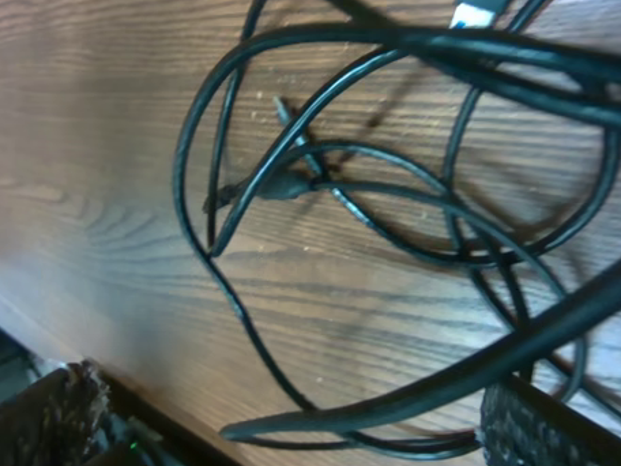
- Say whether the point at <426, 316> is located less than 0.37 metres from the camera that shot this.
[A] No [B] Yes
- B
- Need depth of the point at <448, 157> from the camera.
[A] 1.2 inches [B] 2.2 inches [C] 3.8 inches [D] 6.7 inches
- D
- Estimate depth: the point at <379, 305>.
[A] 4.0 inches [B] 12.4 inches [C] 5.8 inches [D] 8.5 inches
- D
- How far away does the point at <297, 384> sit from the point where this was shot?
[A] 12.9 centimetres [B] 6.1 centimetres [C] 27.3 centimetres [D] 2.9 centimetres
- C
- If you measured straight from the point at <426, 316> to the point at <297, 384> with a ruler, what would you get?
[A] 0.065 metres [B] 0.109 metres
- B
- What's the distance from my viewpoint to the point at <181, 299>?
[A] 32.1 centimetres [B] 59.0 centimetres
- A
